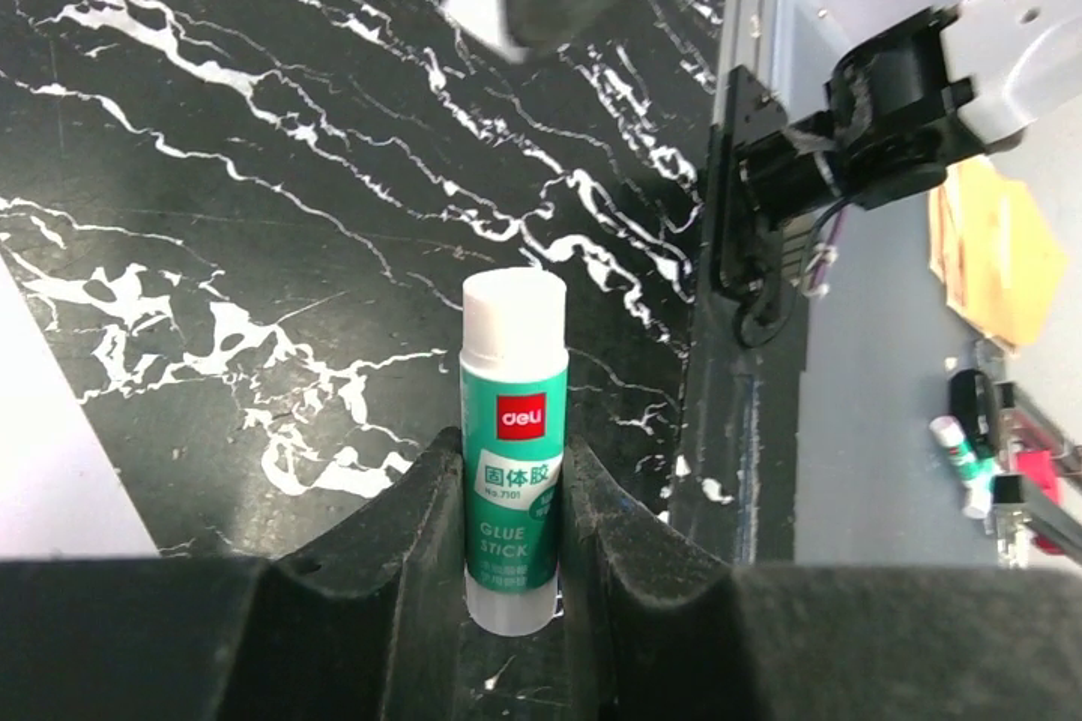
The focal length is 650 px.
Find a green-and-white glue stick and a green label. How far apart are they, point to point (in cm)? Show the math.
Green-and-white glue stick: at (514, 356), depth ≈ 10.8 cm
Green label: at (514, 412), depth ≈ 11.2 cm
Gap in the image plane ≈ 0.9 cm
Depth gap = 11.2 - 10.8 = 0.4 cm
Distance = √(gap in the image plane² + depth gap²) = √(0.9² + 0.4²) = 1.0 cm
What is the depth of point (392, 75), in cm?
29.9
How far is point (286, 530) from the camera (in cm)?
23.1
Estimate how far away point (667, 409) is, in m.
0.374
